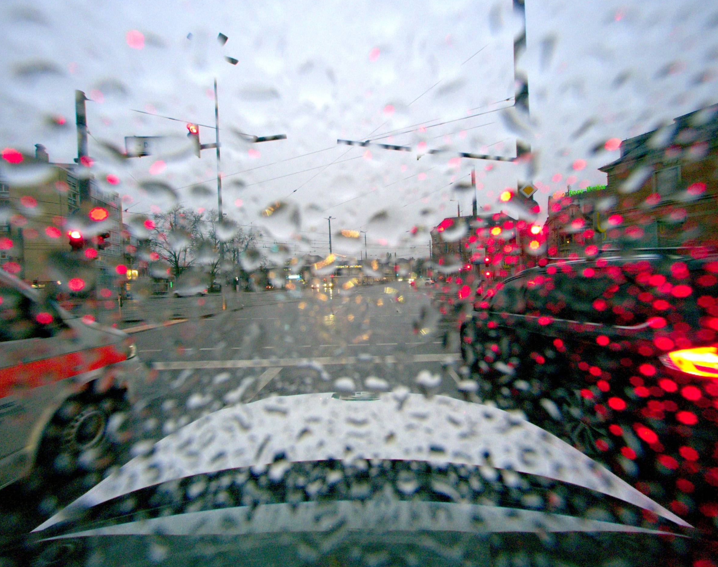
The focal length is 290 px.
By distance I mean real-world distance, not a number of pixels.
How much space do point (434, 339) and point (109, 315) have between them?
6444 mm

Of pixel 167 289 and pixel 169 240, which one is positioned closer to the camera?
pixel 169 240

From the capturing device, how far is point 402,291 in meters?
31.0

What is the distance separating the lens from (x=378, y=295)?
27369 millimetres

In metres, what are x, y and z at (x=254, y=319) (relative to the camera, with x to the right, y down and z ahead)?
(-4.49, 1.51, 12.46)

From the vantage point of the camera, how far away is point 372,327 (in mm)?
9543

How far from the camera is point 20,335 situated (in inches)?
76.0

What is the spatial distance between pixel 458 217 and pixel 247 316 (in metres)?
10.1

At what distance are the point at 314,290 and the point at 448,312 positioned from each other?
81.8 ft

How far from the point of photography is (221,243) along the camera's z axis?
15920 millimetres

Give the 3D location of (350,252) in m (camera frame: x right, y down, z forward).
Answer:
(-1.69, -5.86, 57.17)

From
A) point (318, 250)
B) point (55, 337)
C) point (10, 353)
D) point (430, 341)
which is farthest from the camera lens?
point (318, 250)

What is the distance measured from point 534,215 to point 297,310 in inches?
462

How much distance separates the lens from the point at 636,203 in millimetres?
26292

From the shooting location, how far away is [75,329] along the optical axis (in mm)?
2311

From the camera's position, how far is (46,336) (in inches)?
82.3

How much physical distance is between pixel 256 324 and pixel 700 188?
33311mm

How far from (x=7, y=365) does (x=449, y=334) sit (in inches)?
313

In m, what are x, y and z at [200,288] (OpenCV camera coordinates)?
(-23.03, 0.69, 41.86)

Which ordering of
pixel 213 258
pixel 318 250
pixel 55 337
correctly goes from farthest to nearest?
1. pixel 213 258
2. pixel 318 250
3. pixel 55 337

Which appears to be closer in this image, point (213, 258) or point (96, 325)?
point (96, 325)

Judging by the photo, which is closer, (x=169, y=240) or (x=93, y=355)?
(x=93, y=355)

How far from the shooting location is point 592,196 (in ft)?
29.0
